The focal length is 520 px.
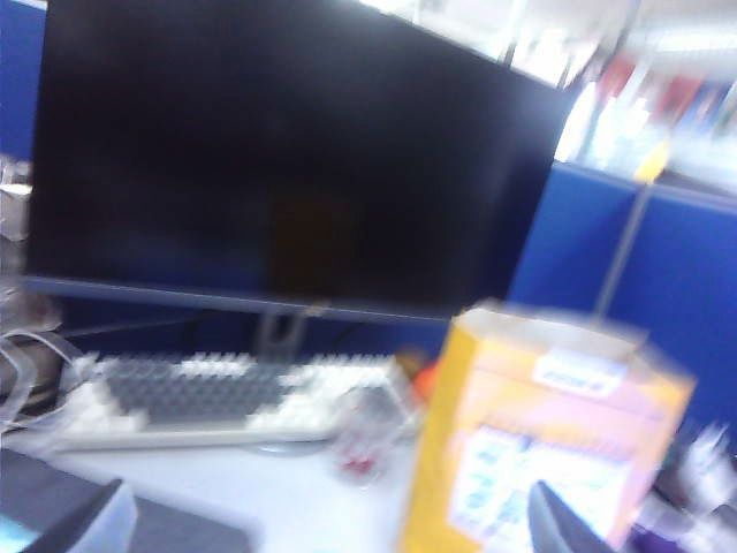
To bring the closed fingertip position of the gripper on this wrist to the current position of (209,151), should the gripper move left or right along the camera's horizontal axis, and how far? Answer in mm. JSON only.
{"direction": "left", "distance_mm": 166}

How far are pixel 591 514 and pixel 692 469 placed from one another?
0.342 meters

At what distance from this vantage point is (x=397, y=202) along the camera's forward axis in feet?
2.150

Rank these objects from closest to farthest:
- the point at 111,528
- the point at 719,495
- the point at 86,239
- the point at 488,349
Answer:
the point at 111,528, the point at 488,349, the point at 86,239, the point at 719,495

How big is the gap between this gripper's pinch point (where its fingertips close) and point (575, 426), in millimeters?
341

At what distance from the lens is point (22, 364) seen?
554 mm

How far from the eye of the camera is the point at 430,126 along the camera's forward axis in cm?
63.9

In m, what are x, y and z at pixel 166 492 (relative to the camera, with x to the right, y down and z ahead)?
(-0.213, 0.216, 0.529)

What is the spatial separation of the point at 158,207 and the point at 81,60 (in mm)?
147

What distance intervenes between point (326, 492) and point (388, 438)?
90 millimetres

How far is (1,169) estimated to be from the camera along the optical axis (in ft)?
1.689

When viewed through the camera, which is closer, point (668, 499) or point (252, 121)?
point (252, 121)

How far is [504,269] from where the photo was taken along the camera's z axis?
0.771 meters

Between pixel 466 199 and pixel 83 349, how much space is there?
549mm

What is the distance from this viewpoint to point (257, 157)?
56.4cm

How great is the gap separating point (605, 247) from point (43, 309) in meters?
0.899

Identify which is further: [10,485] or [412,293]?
[412,293]

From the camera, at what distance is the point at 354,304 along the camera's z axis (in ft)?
2.228

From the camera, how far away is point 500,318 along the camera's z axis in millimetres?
412

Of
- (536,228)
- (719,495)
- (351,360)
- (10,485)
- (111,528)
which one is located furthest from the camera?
(536,228)

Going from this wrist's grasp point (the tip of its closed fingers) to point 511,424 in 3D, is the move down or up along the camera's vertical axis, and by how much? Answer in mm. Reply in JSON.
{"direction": "down", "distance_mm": 73}

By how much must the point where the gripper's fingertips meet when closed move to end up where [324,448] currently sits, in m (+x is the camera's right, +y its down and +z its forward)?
(-0.059, 0.177, 0.563)

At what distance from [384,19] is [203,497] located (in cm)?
53.8

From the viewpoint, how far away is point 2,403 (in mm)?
542

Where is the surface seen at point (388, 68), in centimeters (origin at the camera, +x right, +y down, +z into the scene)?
(1.2, -23.6, 59.2)

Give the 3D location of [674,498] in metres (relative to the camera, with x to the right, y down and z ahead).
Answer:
(0.372, 0.277, 0.660)
